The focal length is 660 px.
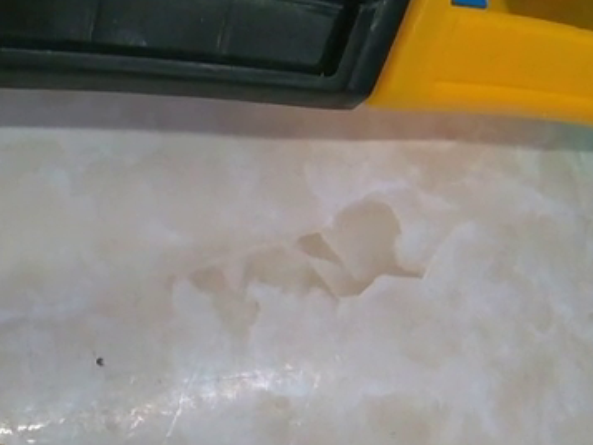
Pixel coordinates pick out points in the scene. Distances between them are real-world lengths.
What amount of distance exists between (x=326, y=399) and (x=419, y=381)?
0.035 meters

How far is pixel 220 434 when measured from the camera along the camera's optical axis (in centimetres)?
15.9

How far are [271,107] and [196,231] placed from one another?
49 mm

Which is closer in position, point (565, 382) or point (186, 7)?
point (186, 7)

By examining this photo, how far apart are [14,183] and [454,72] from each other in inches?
4.74

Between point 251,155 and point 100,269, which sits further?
point 251,155

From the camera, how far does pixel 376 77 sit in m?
0.174

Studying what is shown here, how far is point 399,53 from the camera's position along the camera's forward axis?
0.172 meters

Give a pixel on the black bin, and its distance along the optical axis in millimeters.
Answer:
(102,14), 132 millimeters

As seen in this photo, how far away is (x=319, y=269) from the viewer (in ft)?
0.626

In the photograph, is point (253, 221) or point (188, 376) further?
point (253, 221)

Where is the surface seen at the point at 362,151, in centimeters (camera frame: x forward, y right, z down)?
(21.4, 2.0, -2.2)

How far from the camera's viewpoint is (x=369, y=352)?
0.630ft

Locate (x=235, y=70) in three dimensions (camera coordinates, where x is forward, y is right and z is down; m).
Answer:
(0.152, -0.014, -0.035)

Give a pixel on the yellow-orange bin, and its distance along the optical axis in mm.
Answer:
[535,63], 207 mm

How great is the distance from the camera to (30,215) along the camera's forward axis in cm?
14.7

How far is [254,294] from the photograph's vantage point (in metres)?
0.176

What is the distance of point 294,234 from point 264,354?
0.036 m

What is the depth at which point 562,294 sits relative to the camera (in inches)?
9.77
